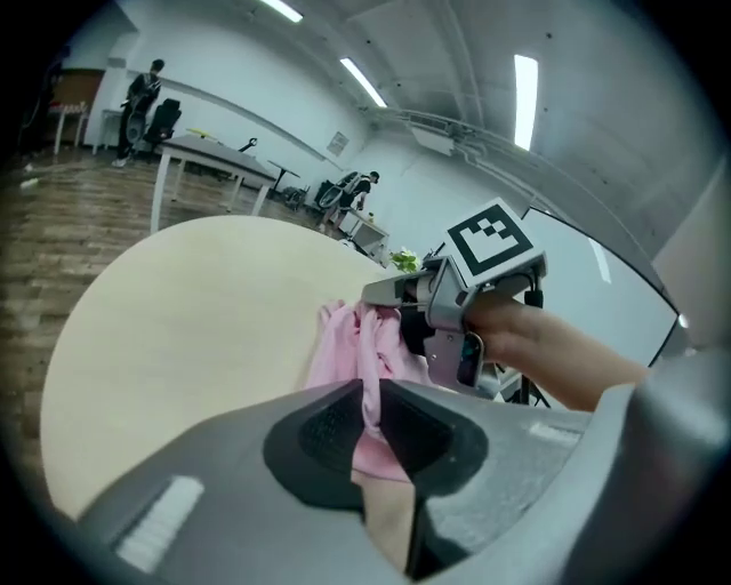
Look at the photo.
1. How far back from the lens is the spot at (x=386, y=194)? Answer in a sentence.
The estimated depth of the spot at (x=386, y=194) from the camera is 3.61 m.
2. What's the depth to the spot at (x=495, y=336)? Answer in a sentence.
Measured from the camera, the spot at (x=495, y=336) is 0.12 m away.
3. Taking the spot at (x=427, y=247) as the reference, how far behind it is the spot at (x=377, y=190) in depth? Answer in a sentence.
Seen from the camera, the spot at (x=377, y=190) lies further off than the spot at (x=427, y=247) by about 0.64 m.
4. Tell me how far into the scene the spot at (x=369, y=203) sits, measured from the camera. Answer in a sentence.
The distance between the camera and the spot at (x=369, y=203) comes out to 3.85 m.
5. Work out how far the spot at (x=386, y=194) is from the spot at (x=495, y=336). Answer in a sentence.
The segment joining the spot at (x=386, y=194) and the spot at (x=495, y=336) has a length of 4.21 m.
